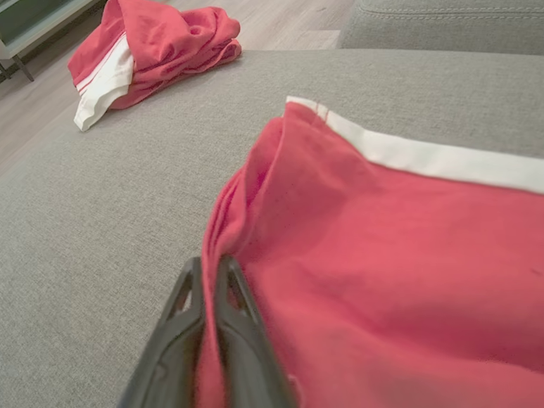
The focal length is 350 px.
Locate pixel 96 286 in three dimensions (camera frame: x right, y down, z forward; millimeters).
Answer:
(-111, 52, 202)

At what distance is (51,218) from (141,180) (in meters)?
0.087

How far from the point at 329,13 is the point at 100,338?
4.420 feet

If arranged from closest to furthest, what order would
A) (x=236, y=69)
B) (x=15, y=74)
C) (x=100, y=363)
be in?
(x=100, y=363), (x=236, y=69), (x=15, y=74)

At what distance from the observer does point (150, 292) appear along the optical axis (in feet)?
0.616

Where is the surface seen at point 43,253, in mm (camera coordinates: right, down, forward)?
(-174, 37, 236)

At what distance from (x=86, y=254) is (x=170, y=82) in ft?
0.745

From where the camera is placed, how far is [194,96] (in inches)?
13.44

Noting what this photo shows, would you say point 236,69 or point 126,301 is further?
point 236,69

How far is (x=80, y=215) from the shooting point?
253 millimetres

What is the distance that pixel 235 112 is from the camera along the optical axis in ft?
0.973

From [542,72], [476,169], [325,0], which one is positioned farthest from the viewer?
[325,0]

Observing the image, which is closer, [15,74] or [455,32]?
[455,32]

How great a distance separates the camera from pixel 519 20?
1.293 ft

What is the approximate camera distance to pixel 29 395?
166mm

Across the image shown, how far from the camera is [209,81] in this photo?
360 mm

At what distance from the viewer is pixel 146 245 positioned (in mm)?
213

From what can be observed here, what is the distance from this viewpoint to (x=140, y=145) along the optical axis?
0.980 feet

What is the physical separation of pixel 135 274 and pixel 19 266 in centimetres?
11.6

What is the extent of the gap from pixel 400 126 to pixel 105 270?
0.206 m

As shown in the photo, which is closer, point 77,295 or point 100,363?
point 100,363

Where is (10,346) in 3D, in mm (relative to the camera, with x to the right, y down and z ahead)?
(-167, 91, 189)

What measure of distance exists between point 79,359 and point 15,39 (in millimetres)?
2122
